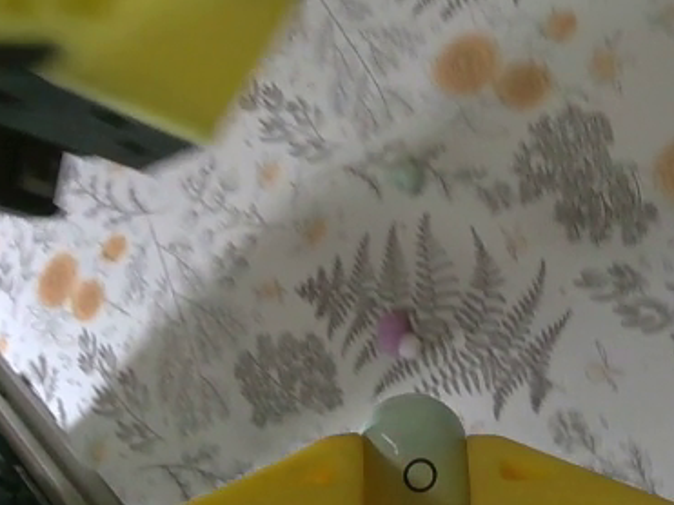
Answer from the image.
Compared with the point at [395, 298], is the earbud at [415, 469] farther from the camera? nope
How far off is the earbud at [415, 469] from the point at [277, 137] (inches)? Close to 15.4 in.
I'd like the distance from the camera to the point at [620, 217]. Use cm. 32.7 cm or so.
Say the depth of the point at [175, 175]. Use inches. Somewhere near 19.8 in.
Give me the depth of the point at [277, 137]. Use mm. The depth is 462 mm.
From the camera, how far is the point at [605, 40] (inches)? Roughly 14.0 in from the viewpoint.
